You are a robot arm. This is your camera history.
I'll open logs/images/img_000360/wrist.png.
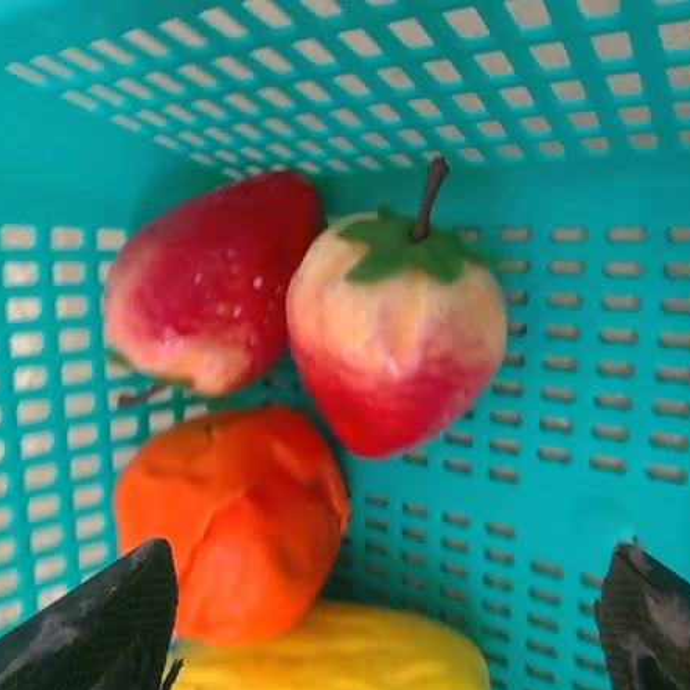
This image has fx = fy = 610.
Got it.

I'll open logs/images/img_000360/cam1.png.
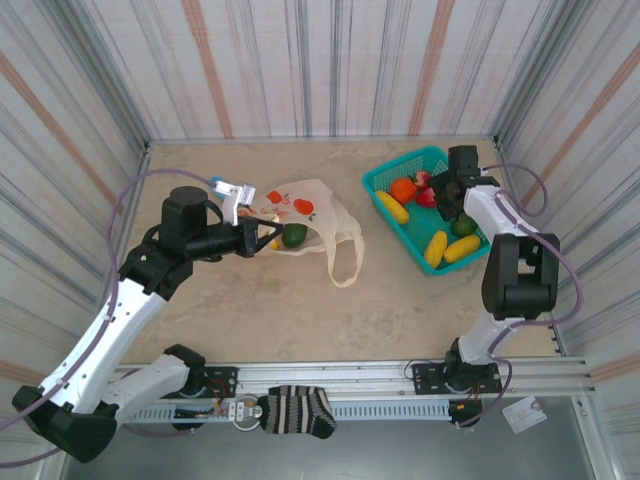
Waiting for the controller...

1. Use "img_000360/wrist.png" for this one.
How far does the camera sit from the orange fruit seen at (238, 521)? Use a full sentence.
The camera sees the orange fruit seen at (238, 521) at a depth of 0.169 m.
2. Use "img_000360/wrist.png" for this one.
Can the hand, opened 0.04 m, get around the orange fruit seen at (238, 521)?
no
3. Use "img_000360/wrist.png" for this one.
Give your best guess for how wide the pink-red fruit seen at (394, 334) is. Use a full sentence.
The real-world width of the pink-red fruit seen at (394, 334) is close to 0.058 m.
